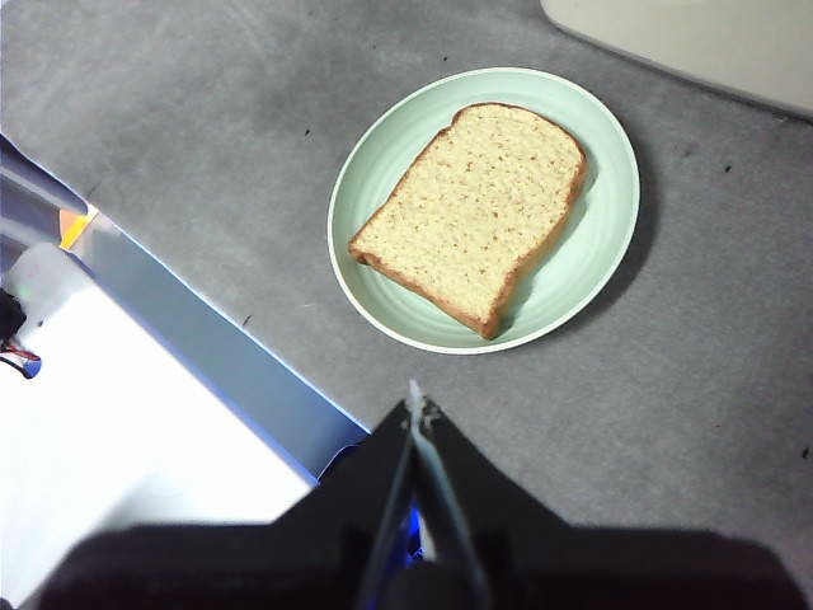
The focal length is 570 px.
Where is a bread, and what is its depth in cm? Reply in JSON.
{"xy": [478, 209], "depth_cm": 35.7}
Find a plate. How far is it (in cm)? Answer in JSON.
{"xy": [579, 266], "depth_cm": 34.6}
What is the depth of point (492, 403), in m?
0.338
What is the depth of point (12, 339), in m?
0.460
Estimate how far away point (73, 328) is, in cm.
45.5
